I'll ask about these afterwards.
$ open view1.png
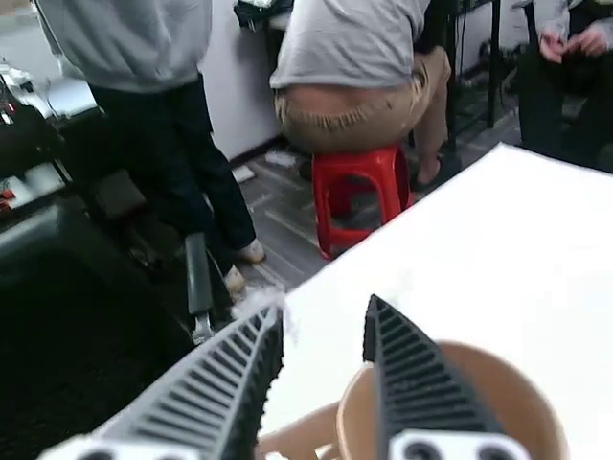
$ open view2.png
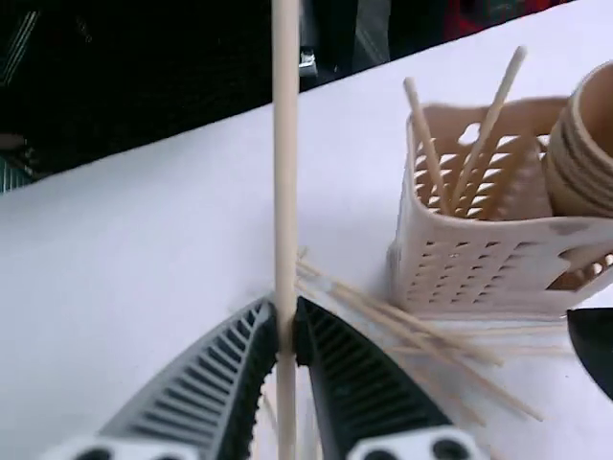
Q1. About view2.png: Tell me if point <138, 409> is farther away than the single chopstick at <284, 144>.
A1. No

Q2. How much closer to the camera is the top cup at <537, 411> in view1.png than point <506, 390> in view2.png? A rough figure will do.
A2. 0.15 m

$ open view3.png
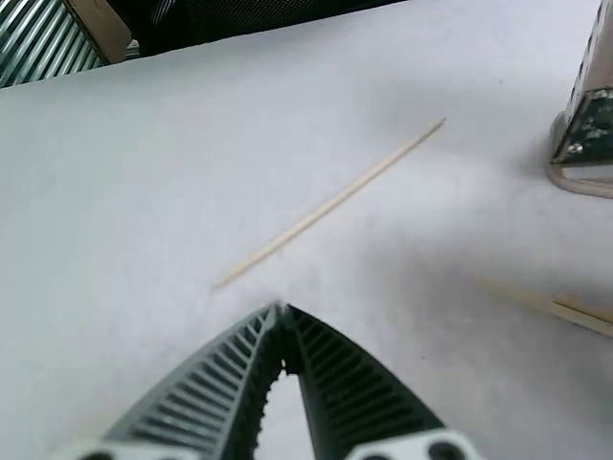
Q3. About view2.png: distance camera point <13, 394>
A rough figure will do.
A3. 0.34 m

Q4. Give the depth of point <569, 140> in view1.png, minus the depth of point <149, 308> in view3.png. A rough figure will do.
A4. 1.22 m

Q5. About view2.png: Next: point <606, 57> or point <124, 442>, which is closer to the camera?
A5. Point <124, 442>

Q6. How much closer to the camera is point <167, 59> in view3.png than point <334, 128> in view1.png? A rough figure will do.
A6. 0.78 m

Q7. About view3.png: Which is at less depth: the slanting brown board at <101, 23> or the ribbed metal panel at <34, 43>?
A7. The ribbed metal panel

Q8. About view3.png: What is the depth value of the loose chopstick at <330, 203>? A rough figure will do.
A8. 0.28 m

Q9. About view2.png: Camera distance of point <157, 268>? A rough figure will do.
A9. 0.38 m

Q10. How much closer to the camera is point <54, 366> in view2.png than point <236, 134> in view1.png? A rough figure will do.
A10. 1.63 m

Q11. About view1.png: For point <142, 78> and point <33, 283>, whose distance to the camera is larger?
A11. Point <142, 78>

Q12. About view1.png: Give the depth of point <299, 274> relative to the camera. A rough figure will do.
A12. 1.43 m

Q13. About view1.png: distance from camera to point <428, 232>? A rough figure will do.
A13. 0.50 m

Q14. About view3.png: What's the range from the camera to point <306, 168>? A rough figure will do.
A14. 0.30 m

